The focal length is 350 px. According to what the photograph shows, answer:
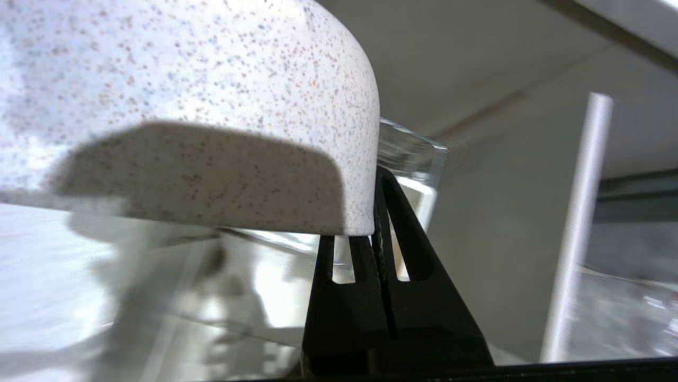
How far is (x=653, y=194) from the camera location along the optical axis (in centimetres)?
64.6

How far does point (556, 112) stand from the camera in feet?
1.365

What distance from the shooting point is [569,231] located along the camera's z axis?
0.342 m

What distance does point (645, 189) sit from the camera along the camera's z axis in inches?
26.07

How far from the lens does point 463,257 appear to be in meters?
0.501

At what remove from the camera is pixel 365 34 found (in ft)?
1.734
